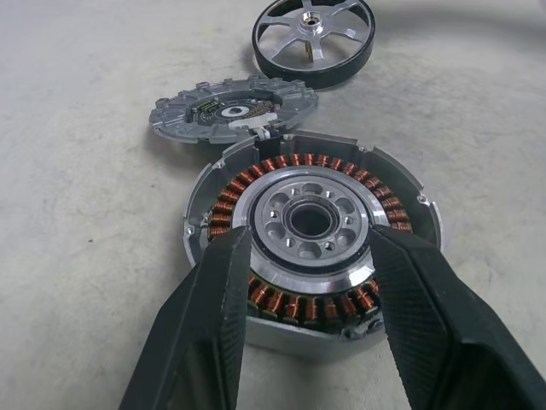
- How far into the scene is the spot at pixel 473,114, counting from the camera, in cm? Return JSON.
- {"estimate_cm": 18}
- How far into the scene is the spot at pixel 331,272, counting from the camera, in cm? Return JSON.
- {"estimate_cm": 11}
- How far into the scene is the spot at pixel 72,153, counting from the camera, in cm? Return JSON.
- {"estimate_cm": 17}
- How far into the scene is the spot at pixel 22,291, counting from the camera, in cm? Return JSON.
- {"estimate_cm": 12}
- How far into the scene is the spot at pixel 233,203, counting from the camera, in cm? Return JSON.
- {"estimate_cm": 13}
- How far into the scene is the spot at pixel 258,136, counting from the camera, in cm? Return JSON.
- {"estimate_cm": 14}
